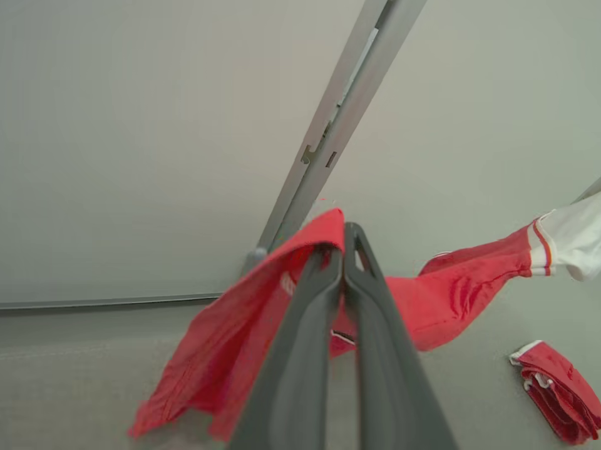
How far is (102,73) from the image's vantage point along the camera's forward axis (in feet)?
1.175

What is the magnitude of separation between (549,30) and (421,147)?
0.282 meters

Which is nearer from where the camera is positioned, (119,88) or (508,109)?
(119,88)

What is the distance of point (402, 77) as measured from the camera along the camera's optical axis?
0.451 m

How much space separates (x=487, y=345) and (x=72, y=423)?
0.617m

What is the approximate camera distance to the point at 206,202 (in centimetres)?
52.4

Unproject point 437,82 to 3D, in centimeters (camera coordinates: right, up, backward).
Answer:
(22.4, 23.4, -46.9)

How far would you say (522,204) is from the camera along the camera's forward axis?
31.31 inches

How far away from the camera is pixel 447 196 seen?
2.227ft

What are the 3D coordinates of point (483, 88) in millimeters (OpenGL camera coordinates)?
(323, 243, -498)

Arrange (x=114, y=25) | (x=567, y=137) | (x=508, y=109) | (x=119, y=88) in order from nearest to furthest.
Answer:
(x=114, y=25) < (x=119, y=88) < (x=508, y=109) < (x=567, y=137)

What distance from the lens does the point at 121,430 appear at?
0.283 m

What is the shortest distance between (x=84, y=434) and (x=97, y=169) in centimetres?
31.7

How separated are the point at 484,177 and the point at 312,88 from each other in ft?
1.594

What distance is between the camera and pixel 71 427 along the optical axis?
272 millimetres

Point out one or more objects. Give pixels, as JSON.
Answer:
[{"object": "garment", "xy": [225, 356]}]

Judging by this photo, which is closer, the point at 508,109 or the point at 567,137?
the point at 508,109

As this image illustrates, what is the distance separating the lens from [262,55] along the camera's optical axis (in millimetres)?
384
